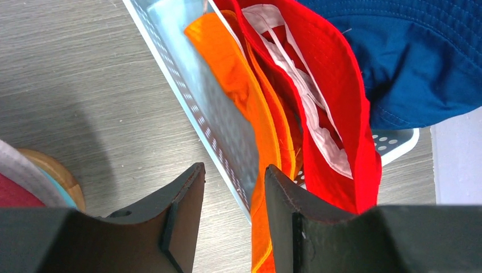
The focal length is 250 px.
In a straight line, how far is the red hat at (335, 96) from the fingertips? Around 106 millimeters.
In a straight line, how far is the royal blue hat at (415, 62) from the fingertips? Around 192 millimeters.
